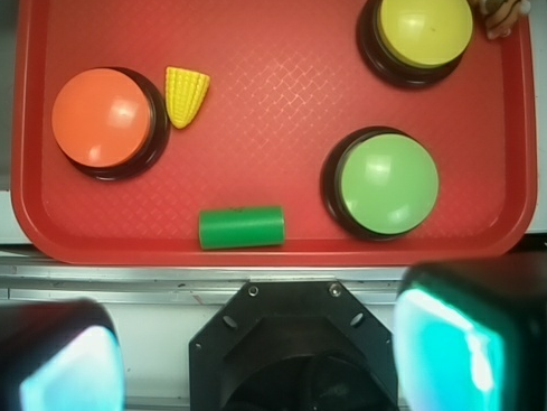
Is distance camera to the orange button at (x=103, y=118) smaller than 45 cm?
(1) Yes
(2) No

1

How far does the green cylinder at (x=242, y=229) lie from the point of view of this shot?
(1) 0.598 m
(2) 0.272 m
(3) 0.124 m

2

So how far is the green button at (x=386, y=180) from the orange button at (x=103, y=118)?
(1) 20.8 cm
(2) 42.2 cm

1

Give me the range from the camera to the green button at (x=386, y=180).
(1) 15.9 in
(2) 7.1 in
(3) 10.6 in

3

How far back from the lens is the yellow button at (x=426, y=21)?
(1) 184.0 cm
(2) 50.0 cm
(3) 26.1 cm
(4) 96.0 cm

3

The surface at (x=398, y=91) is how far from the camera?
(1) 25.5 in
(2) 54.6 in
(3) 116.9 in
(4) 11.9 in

4

